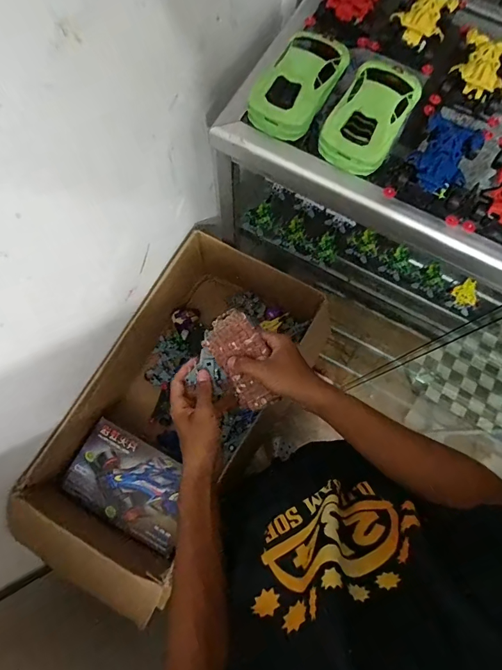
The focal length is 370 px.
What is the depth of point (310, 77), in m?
0.427
